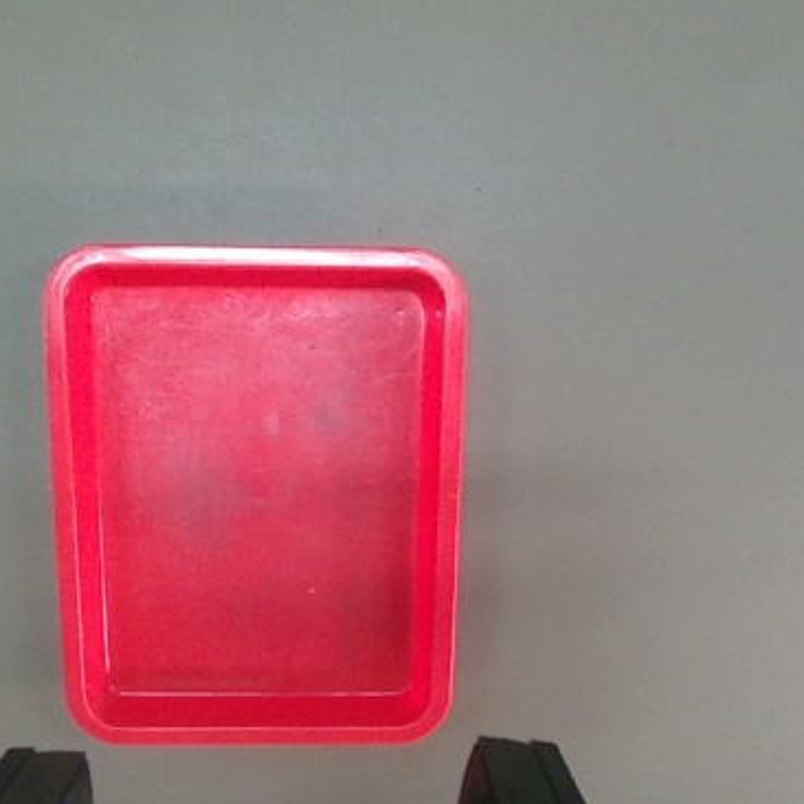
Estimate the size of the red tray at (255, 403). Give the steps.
Real span ≈ 32.9 cm
Edges: (257, 249), (257, 741)
Span in the image = 741 - 249 = 492 px
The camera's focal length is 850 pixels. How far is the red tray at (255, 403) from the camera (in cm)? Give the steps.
Distance = focal length · real span / span in the image = 850 · 32.9 / 492 = 56.8 cm
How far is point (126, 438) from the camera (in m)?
0.57
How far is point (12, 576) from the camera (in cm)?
58.9
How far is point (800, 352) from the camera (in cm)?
57.2
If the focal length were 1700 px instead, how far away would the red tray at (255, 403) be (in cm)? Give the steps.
Distance = focal length · real span / span in the image = 1700 · 32.9 / 492 = 113.7 cm
